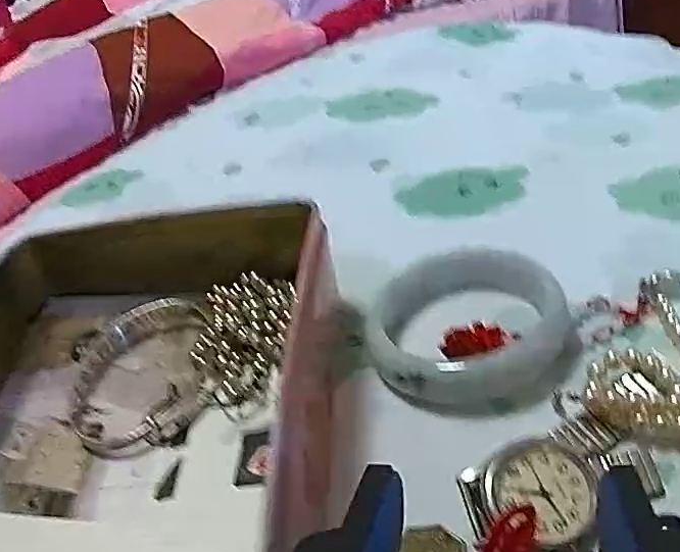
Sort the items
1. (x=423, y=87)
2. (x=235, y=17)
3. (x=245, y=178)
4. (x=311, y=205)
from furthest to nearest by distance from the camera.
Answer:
1. (x=235, y=17)
2. (x=423, y=87)
3. (x=245, y=178)
4. (x=311, y=205)

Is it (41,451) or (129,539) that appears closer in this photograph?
(129,539)

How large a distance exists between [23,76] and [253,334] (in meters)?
0.80

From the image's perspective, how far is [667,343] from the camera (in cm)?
20.4

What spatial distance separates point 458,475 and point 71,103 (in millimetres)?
810

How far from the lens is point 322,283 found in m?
0.22

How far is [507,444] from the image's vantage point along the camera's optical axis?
0.615 feet

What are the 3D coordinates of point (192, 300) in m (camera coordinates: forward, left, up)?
(0.271, 0.065, -0.010)

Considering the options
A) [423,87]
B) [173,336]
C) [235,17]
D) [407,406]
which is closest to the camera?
[407,406]

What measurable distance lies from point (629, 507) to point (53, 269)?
263mm

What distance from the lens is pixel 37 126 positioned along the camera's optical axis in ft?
2.53

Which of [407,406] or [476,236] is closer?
[407,406]

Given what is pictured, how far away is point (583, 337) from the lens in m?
0.21

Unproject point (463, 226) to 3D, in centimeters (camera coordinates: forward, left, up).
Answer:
(28.4, -5.6, 2.3)

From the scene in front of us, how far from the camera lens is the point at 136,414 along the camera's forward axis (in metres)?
0.23

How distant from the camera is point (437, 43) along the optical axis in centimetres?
46.1

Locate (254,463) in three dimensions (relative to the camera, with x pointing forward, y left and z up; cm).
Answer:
(19.7, 2.9, -6.0)

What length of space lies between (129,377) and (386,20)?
1.01 meters

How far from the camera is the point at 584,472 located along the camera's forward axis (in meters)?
0.16

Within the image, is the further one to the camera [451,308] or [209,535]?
[451,308]

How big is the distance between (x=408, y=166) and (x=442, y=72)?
0.13 meters

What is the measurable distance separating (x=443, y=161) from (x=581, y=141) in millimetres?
78

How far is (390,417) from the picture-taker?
0.679 feet
